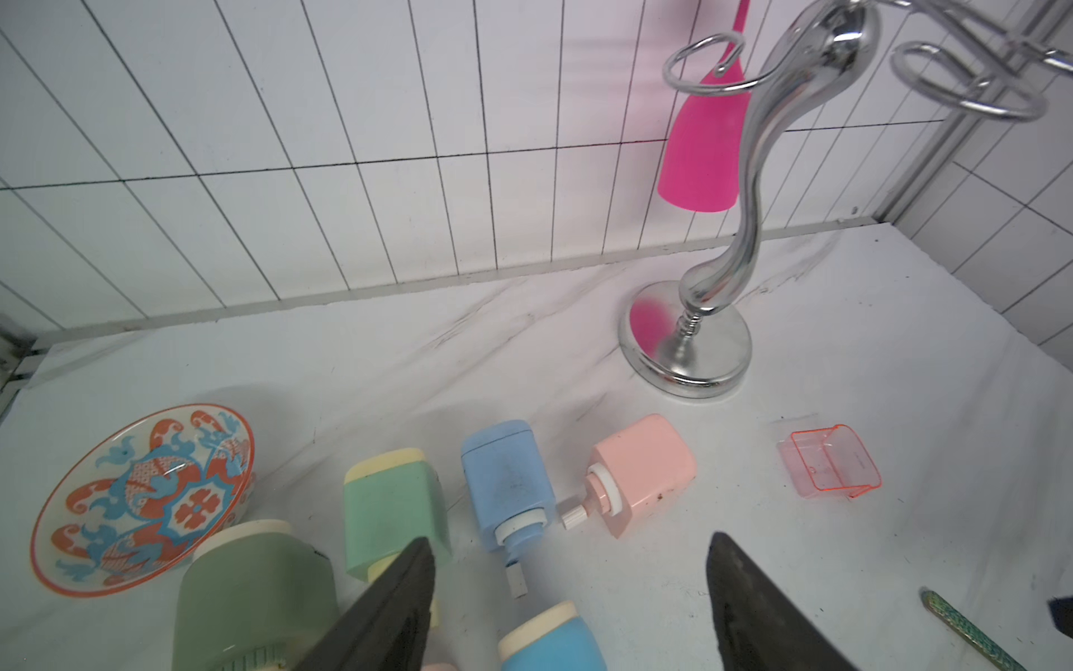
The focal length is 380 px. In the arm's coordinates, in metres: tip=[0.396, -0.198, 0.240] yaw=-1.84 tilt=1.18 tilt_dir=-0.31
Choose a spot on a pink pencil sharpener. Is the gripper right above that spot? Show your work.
Pink pencil sharpener: pixel (825, 455)
Where the gripper would land: (533, 619)
Offset right in the image ≈ 0.277 m
Offset up in the image ≈ 0.128 m
Image right, in the arm's axes = (cos(yaw), sin(yaw)) = (cos(-1.84), sin(-1.84)) = (-0.266, -0.964)
Image up, in the arm's axes = (-sin(yaw), cos(yaw)) = (0.964, -0.266)
Move = offset right · image right + offset up · image up = 0.277 · (-0.266, -0.964) + 0.128 · (0.964, -0.266) = (0.050, -0.301) m
Goal = tip + move = (0.396, -0.198) + (0.050, -0.301) = (0.446, -0.499) m
Distance to move = √(0.050² + (-0.301)²) = 0.305 m
Lined up (within 0.02 m)? 0.305 ≥ 0.02, so no
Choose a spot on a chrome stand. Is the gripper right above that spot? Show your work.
Chrome stand: pixel (683, 331)
Where the gripper would land: (533, 619)
Offset right in the image ≈ 0.155 m
Offset up in the image ≈ 0.242 m
Image right, in the arm's axes = (cos(yaw), sin(yaw)) = (cos(-1.84), sin(-1.84)) = (-0.266, -0.964)
Image up, in the arm's axes = (-sin(yaw), cos(yaw)) = (0.964, -0.266)
Move = offset right · image right + offset up · image up = 0.155 · (-0.266, -0.964) + 0.242 · (0.964, -0.266) = (0.192, -0.214) m
Goal = tip + move = (0.396, -0.198) + (0.192, -0.214) = (0.588, -0.412) m
Distance to move = √(0.192² + (-0.214)²) = 0.288 m
Lined up (within 0.02 m)? 0.288 ≥ 0.02, so no
